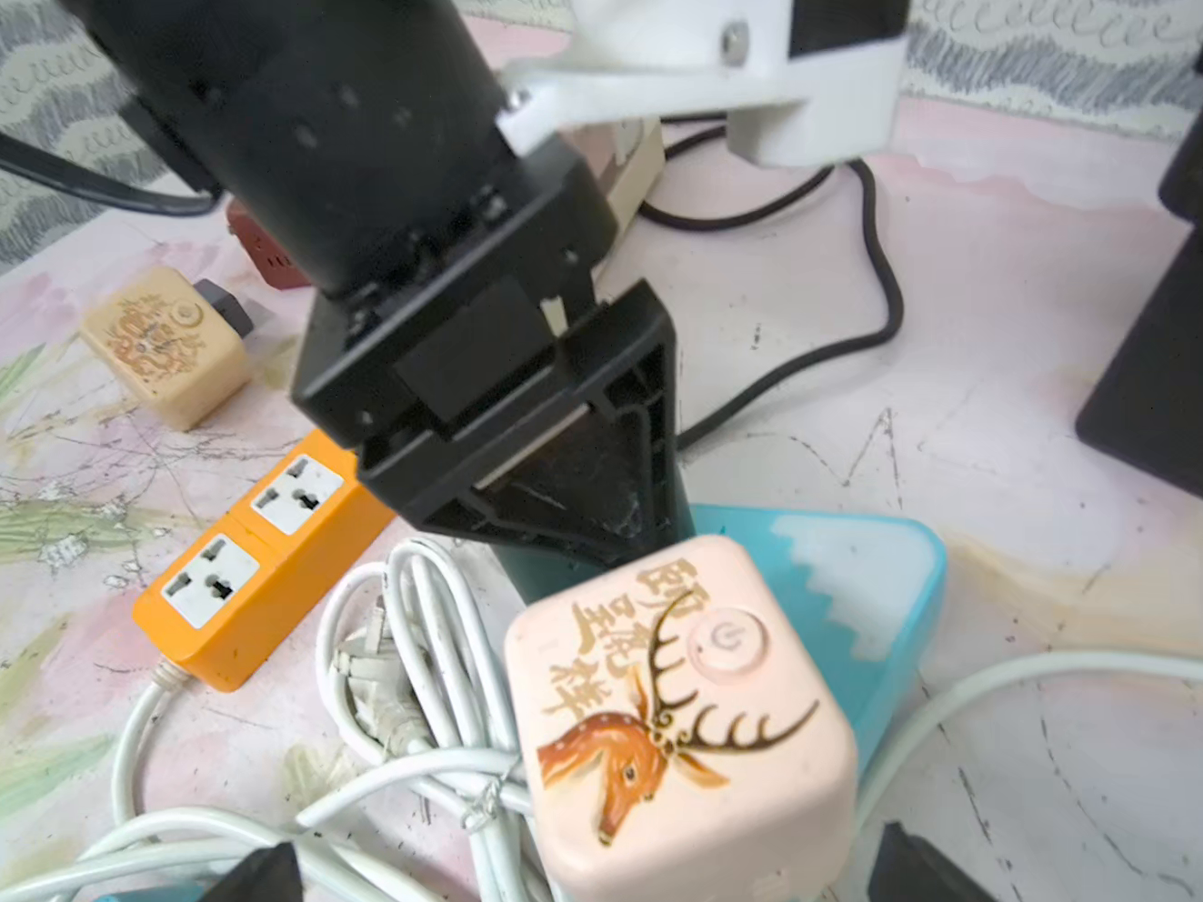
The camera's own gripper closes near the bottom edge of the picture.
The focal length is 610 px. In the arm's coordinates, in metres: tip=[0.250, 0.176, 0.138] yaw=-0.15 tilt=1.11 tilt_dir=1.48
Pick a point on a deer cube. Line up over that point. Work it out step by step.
Deer cube: at (687, 740)
Going straight down, the gripper lands at: (582, 876)
Error right in the picture ≈ 0.018 m
Error up in the picture ≈ 0.018 m
Picture right, in the arm's axes = (cos(yaw), sin(yaw)) = (cos(-0.15), sin(-0.15)) = (0.989, -0.149)
Picture up, in the arm's axes = (-sin(yaw), cos(yaw)) = (0.149, 0.989)
Move = error right × picture right + error up × picture up = 0.018 × (0.989, -0.149) + 0.018 × (0.149, 0.989) = (0.020, 0.015) m
Target = tip + move = (0.250, 0.176) + (0.020, 0.015) = (0.270, 0.191) m
Length of the move = √(0.020² + 0.015²) = 0.025 m
Lined up before the move (within 0.02 m)? 0.025 ≥ 0.02, so no
